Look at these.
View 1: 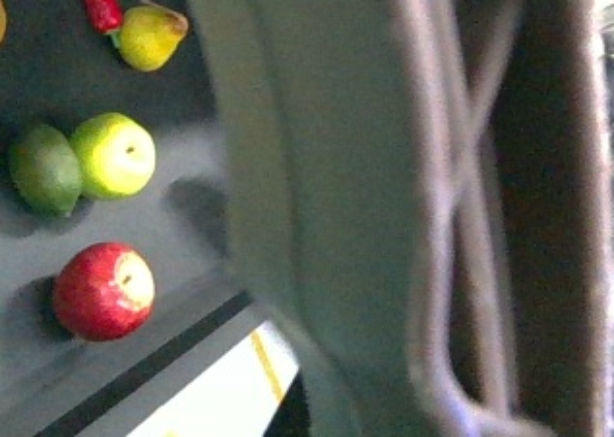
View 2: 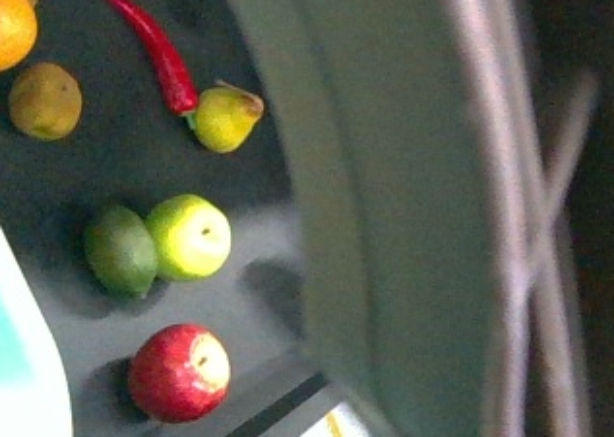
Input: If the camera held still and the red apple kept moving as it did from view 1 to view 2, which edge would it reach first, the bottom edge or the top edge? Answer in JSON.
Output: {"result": "the bottom edge"}
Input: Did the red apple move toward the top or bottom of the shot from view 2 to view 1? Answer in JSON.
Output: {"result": "top"}
